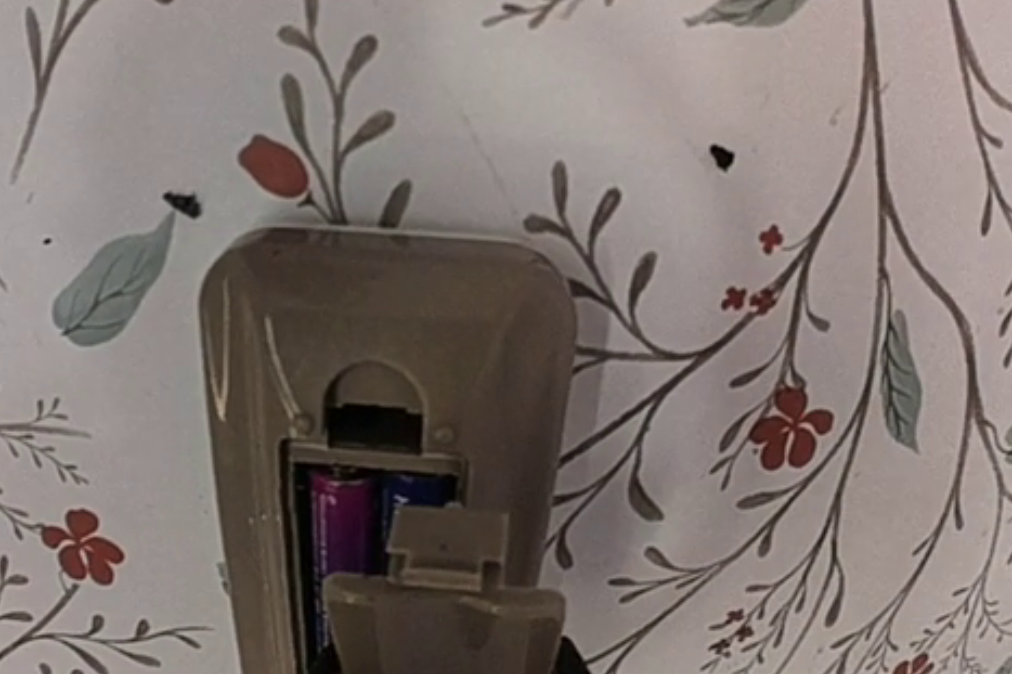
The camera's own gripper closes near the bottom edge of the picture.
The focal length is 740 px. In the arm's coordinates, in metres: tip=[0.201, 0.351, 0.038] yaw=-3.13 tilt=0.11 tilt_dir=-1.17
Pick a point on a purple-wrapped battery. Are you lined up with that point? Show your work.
Purple-wrapped battery: pixel (341, 493)
Where the gripper would land: (449, 670)
Error right in the image: about -0.014 m
Error up in the image: about 0.025 m
Image right, in the arm's axes = (cos(yaw), sin(yaw)) = (cos(-3.13), sin(-3.13)) = (-1.000, -0.012)
Image up, in the arm's axes = (-sin(yaw), cos(yaw)) = (0.012, -1.000)
Move = error right * image right + error up * image up = -0.014 * (-1.000, -0.012) + 0.025 * (0.012, -1.000) = (0.014, -0.025) m
Target = tip + move = (0.201, 0.351) + (0.014, -0.025) = (0.215, 0.326) m
Distance to move = sqrt(0.014^2 + (-0.025)^2) = 0.029 m
Lined up (within 0.02 m)? 0.029 >= 0.02, so no
